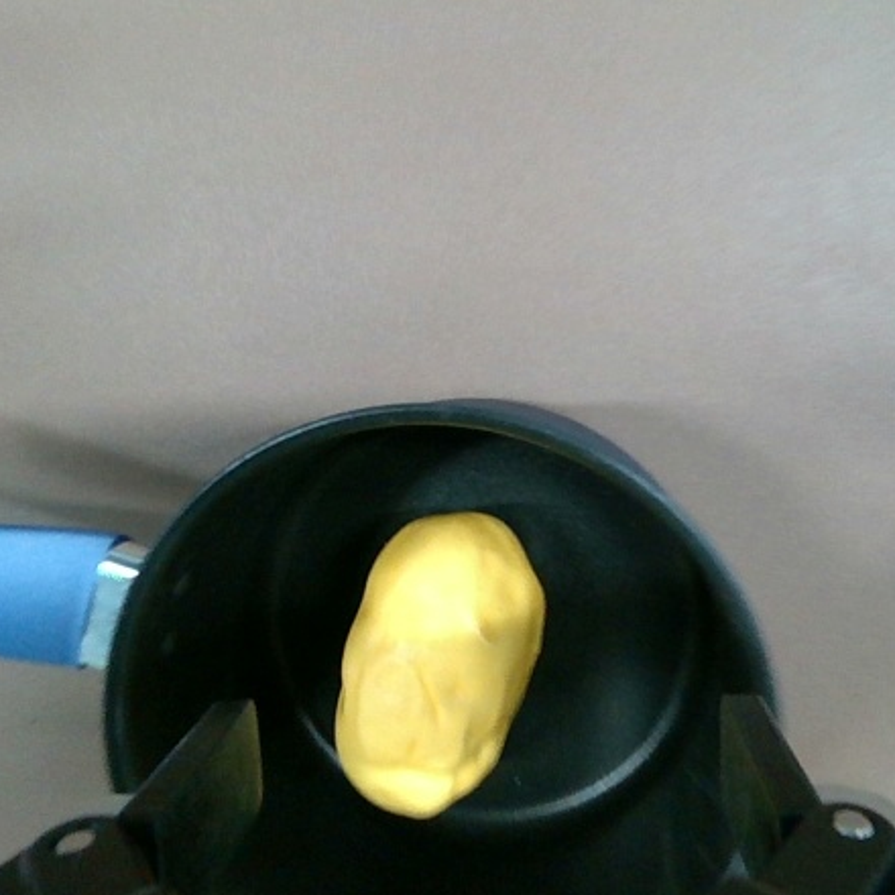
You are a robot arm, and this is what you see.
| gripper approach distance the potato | 5 centimetres |
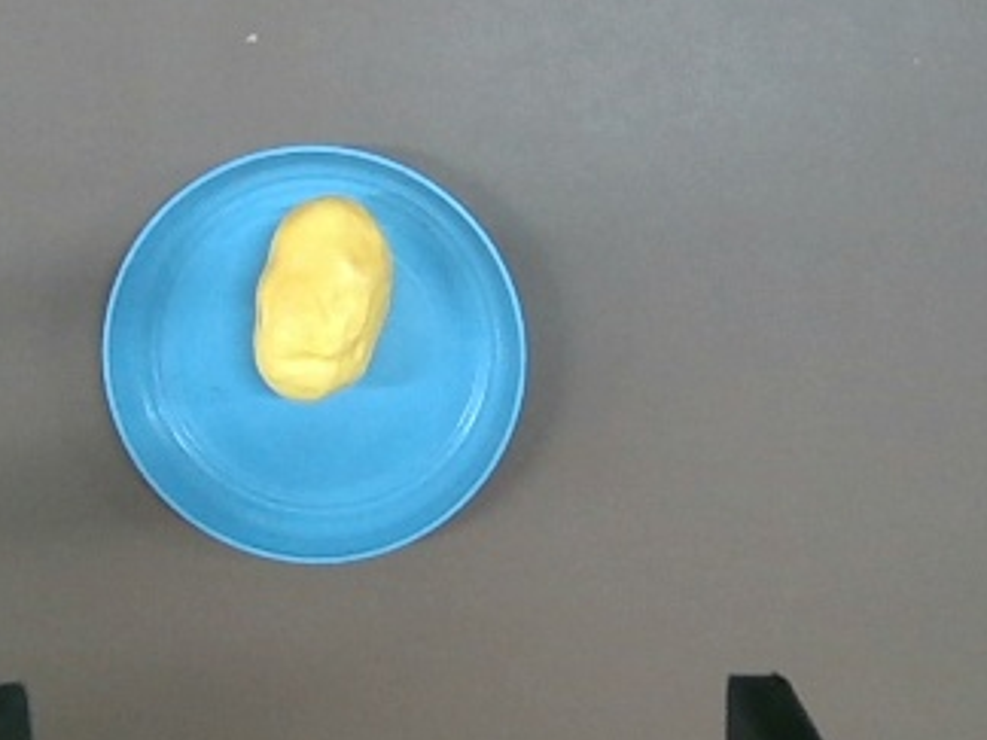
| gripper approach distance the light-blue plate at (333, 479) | 40 centimetres |
